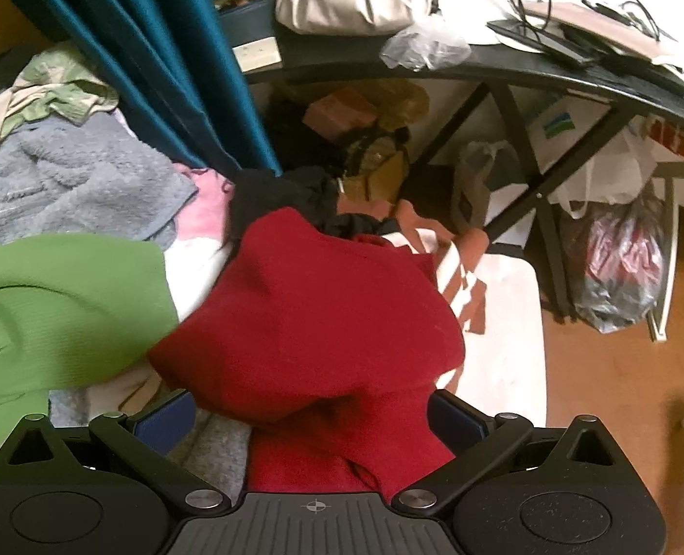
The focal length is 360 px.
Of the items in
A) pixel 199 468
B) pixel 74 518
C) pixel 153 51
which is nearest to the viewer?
pixel 74 518

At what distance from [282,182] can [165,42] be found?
203mm

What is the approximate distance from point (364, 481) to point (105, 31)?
0.430m

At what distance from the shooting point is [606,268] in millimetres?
728

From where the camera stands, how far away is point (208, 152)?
0.419 m

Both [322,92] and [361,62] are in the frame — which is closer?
[361,62]

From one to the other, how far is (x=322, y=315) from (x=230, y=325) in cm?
5.1

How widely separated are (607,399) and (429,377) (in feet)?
2.879

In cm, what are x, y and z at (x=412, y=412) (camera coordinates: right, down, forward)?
(4.3, 8.0, 20.7)

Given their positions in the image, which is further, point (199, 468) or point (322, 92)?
point (322, 92)

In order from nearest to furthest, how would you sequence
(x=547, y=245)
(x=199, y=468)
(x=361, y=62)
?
1. (x=199, y=468)
2. (x=361, y=62)
3. (x=547, y=245)

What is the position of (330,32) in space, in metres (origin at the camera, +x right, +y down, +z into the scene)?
(-0.007, -0.311, 0.385)

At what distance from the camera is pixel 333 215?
0.402 meters

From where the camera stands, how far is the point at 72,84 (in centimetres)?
26.0

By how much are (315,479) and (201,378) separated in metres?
0.086

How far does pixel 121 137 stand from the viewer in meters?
0.290

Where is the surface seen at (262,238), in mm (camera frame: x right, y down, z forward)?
(-52, -26, 236)

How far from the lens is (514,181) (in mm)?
790

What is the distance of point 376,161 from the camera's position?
729mm

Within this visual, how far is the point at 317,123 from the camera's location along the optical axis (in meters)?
0.730

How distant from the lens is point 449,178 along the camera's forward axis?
1.041m

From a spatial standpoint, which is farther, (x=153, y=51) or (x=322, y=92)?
(x=322, y=92)

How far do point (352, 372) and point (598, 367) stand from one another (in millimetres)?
939
